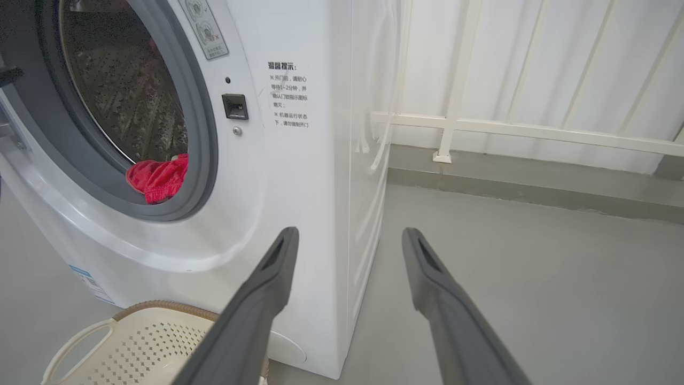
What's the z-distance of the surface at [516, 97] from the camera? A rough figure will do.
99 centimetres.
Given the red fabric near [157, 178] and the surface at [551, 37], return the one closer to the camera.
The red fabric near [157, 178].
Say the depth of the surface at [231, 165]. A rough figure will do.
28 centimetres.
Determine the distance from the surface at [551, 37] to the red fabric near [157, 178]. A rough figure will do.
128 centimetres.
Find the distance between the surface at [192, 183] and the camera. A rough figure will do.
31 centimetres.
